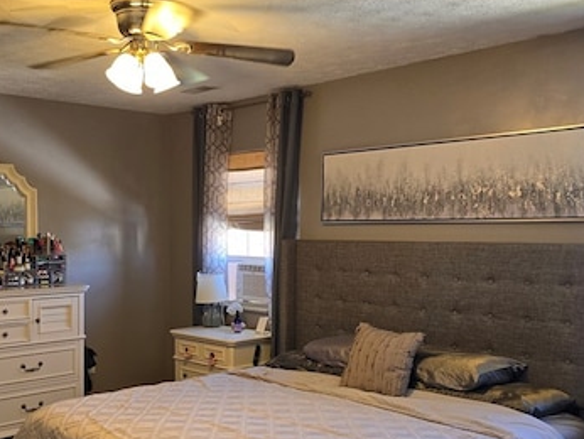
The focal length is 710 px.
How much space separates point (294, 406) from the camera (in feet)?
11.1

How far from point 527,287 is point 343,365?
107 centimetres

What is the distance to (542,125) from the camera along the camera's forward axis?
3901mm

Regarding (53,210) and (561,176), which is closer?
(561,176)

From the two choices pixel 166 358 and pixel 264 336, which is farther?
pixel 166 358

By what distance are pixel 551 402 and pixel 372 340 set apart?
926 mm

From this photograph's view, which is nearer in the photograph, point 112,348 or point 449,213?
point 449,213

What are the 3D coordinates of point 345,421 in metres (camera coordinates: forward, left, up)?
(3.13, -0.23, -0.89)

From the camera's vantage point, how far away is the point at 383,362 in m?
3.73

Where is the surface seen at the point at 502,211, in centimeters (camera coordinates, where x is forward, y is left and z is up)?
(402, -114, 4)

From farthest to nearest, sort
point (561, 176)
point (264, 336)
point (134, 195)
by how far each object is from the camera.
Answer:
point (134, 195) > point (264, 336) > point (561, 176)

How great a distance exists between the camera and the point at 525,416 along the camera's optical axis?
10.7 ft

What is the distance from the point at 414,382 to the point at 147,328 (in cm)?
292

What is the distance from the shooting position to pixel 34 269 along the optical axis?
501cm

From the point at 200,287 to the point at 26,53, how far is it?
2.14 meters

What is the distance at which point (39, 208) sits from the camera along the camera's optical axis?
5.30 m

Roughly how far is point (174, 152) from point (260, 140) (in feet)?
3.54

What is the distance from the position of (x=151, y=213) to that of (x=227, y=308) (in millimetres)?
1176

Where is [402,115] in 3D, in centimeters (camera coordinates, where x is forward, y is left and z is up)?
(452, -68, 64)

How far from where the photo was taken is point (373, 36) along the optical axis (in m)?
3.79

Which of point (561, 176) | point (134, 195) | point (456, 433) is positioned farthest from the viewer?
point (134, 195)

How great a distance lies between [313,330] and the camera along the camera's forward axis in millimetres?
4740

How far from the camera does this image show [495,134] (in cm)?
406
